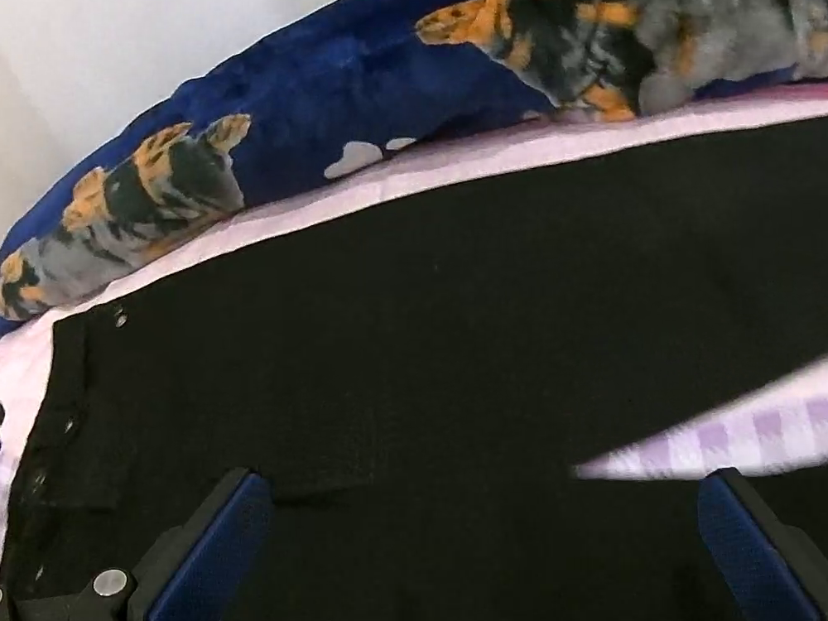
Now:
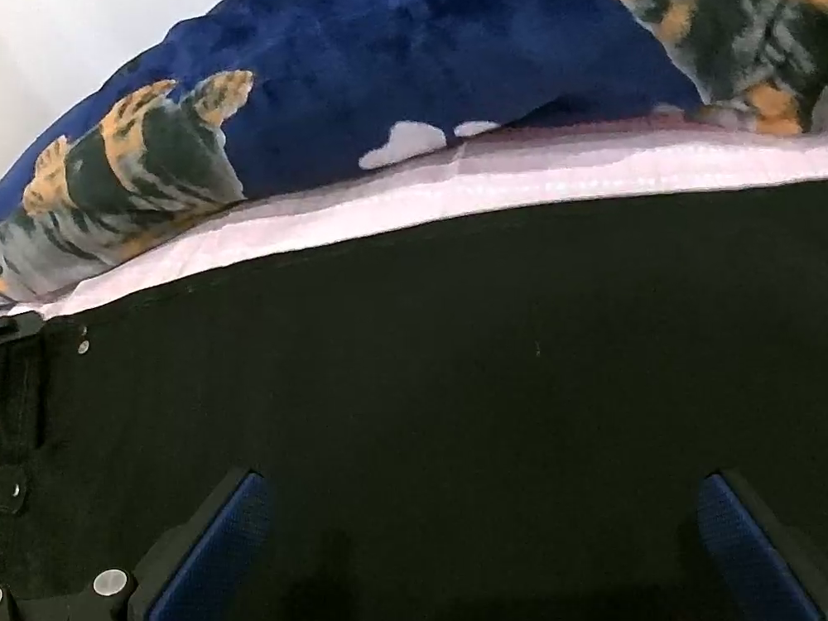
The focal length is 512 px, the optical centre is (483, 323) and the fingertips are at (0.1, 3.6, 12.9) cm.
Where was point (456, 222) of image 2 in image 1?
[389, 204]
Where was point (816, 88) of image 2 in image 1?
[635, 81]
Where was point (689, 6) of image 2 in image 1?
[527, 43]
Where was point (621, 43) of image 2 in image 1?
[485, 75]
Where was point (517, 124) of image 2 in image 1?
[430, 138]
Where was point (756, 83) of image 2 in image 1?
[587, 86]
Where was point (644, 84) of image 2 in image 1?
[510, 100]
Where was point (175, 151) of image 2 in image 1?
[194, 173]
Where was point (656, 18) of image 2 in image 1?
[505, 55]
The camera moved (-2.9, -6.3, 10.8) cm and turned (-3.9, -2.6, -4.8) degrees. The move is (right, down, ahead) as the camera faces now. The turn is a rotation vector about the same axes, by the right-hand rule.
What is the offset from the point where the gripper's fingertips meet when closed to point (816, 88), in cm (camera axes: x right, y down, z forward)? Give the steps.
In image 1: (635, 81)
Lens distortion: too large to triangulate
Depth ≈ 19.0 cm
Right of the camera ≈ 16.2 cm
Down from the camera ≈ -11.4 cm
Offset = (right, down, depth) - fingertips = (16.2, -11.4, 19.0) - (0.1, 3.6, 12.9) = (16.1, -15.0, 6.1) cm
Is that point where the fingertips would close? no
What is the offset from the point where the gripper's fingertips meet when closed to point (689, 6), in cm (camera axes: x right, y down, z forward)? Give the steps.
In image 1: (527, 43)
Lens distortion: too large to triangulate
Depth ≈ 17.0 cm
Right of the camera ≈ 8.6 cm
Down from the camera ≈ -13.2 cm
Offset = (right, down, depth) - fingertips = (8.6, -13.2, 17.0) - (0.1, 3.6, 12.9) = (8.5, -16.8, 4.1) cm
Is that point where the fingertips would close? no
